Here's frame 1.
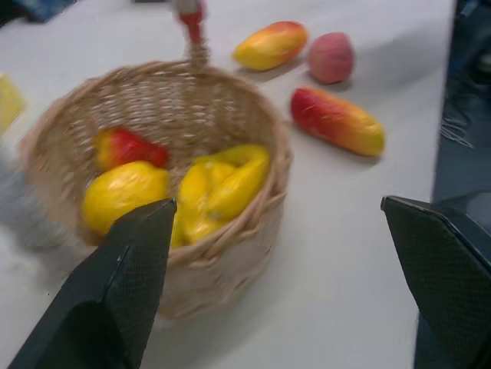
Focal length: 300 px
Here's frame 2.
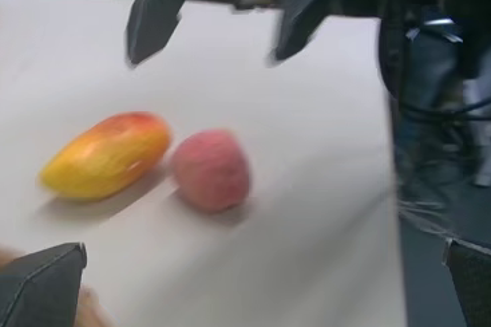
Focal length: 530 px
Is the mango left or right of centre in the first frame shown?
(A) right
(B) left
A
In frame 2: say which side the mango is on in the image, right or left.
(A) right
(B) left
B
